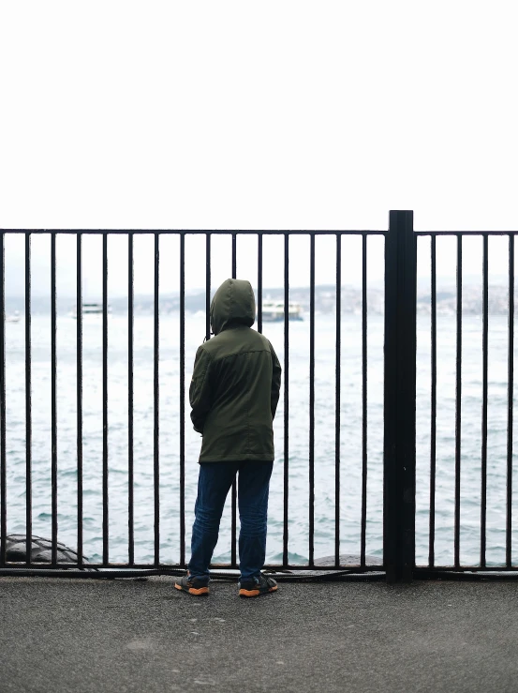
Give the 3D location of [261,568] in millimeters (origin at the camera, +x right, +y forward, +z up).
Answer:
(16, 4113, -1255)

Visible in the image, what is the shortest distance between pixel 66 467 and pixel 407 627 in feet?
66.2

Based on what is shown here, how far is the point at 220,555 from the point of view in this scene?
1384 centimetres

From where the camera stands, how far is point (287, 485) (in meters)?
4.14

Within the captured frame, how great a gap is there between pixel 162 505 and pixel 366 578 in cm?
1424

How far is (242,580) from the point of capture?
392 centimetres

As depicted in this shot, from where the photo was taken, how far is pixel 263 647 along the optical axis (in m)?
3.28

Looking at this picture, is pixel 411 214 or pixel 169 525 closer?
pixel 411 214

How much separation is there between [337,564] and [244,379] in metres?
1.33

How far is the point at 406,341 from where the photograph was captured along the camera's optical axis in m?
4.16

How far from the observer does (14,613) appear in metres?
3.64

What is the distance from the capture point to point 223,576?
13.8ft

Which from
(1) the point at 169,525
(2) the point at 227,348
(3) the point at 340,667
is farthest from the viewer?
(1) the point at 169,525

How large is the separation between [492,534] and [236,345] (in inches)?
579

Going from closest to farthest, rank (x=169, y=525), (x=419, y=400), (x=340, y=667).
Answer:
(x=340, y=667) → (x=169, y=525) → (x=419, y=400)

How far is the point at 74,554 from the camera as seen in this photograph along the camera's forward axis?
18.5 feet

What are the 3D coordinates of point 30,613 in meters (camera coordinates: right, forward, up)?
(-1.15, 3.65, -1.34)

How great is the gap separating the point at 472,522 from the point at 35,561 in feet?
52.3

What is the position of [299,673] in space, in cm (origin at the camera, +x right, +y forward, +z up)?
(17, 302, -136)

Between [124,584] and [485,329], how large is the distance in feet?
8.24

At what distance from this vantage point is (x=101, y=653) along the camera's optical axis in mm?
3203

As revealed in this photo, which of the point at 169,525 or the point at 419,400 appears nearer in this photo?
the point at 169,525
